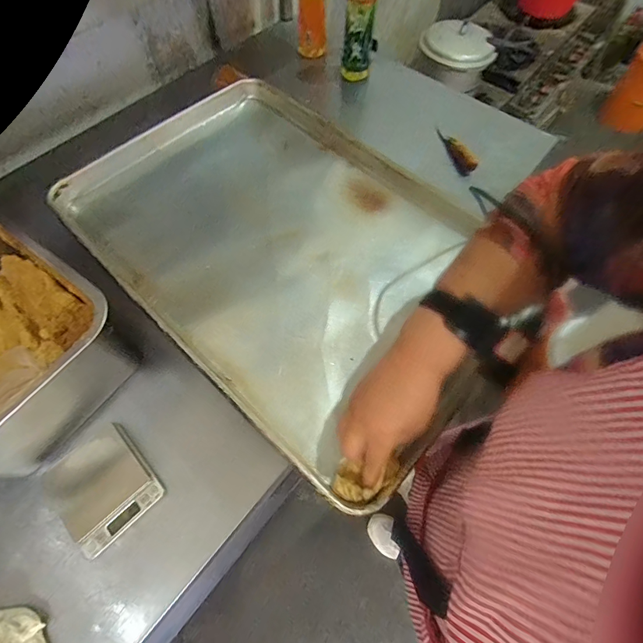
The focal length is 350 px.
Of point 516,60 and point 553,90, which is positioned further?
point 553,90

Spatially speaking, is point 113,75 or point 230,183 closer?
point 230,183

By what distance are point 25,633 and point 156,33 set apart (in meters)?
1.050

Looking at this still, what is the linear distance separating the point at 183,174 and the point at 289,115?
0.678ft

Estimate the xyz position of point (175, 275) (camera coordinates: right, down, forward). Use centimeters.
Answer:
(-19.7, -6.2, 47.0)

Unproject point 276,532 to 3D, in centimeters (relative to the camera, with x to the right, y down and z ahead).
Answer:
(-14.4, 67.1, 110.7)

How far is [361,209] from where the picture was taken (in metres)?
0.532

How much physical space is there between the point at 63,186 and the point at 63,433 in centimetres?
34.7

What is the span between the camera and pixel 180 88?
0.934 m

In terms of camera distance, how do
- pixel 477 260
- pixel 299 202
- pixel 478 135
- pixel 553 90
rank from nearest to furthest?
pixel 477 260 < pixel 299 202 < pixel 478 135 < pixel 553 90

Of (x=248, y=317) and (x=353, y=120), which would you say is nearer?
(x=248, y=317)

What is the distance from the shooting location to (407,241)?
1.676 ft

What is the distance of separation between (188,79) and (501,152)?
81.3 cm

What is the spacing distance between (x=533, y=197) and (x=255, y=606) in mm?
1285

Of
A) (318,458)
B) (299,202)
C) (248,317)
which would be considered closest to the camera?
(318,458)

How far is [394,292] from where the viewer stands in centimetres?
46.9

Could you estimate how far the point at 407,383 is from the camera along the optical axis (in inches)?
12.26

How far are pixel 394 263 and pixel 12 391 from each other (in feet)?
1.504

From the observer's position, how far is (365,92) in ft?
2.800

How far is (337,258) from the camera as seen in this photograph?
0.489 m

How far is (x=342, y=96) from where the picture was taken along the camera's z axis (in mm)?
860

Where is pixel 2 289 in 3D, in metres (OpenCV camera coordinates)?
(-0.489, -0.050, 0.532)

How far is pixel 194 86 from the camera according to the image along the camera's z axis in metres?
0.944
